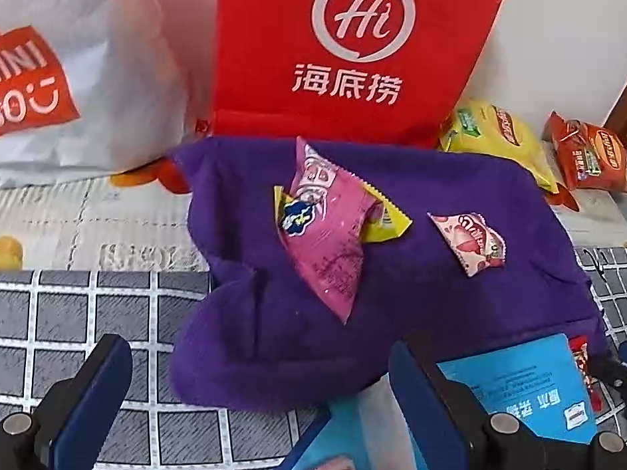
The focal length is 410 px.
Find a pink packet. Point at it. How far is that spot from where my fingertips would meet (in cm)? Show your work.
Where the fingertips would meet: at (259, 339), depth ~ 13.1 cm
Pink packet: at (328, 230), depth ~ 25.5 cm
Ahead = object depth - fingertip depth = 25.5 - 13.1 = 12.4 cm
Right of the fingertips ~ 4.3 cm
Down from the fingertips ~ -3.7 cm
Straight-line distance = sqrt(ahead**2 + right**2 + down**2) = sqrt(12.4**2 + 4.3**2 + (-3.7)**2) = 13.6 cm
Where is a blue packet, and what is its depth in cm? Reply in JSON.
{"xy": [527, 390], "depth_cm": 19.6}
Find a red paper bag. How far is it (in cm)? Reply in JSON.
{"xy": [354, 4], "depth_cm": 27.2}
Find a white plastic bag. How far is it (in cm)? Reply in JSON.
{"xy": [2, 4], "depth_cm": 18.8}
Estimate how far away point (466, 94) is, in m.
0.466
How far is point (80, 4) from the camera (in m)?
0.208
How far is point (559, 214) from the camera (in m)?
0.403
